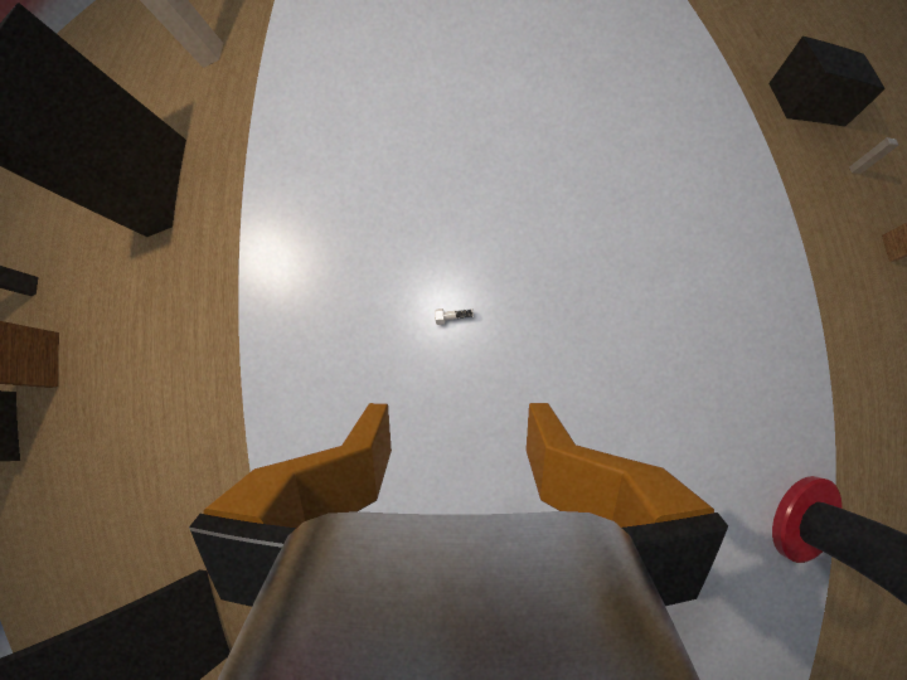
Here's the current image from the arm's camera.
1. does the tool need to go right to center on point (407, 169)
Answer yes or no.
no
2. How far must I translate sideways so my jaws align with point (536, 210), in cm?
7.3 cm right
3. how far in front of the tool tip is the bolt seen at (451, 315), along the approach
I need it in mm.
230 mm
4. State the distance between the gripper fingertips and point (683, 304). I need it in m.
0.303 m
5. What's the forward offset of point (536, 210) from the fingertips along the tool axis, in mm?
269 mm
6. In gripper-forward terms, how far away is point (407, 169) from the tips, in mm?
302 mm
